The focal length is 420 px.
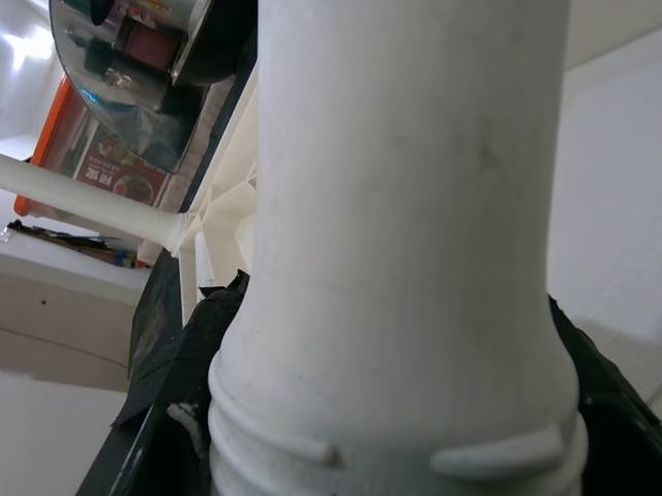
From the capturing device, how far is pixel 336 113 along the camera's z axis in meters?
0.060

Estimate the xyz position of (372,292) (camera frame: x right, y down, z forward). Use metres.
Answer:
(0.005, 0.006, 0.060)

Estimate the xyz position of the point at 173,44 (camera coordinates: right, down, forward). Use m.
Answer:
(-0.377, -0.478, 0.978)

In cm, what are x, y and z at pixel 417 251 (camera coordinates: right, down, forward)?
(1.2, 0.0, 6.0)

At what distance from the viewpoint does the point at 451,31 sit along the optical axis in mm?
55

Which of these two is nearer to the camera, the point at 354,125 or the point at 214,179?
the point at 354,125

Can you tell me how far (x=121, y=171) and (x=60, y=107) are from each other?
170mm

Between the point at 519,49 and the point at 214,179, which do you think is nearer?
the point at 519,49

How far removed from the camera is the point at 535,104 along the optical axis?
6.0 centimetres

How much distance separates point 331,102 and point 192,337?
0.043 meters

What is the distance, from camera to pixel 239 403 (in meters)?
0.058

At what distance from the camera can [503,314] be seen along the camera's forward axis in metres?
0.063

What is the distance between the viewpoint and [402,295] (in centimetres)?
6.0

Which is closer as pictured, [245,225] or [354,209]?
[354,209]

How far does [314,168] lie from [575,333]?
2.12 inches

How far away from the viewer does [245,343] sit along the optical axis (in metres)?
0.062

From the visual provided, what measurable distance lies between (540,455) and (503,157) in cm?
4.3

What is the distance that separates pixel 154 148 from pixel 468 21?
1.016m

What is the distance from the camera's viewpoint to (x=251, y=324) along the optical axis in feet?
0.204

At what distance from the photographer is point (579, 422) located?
66mm

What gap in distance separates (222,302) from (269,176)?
0.093 ft
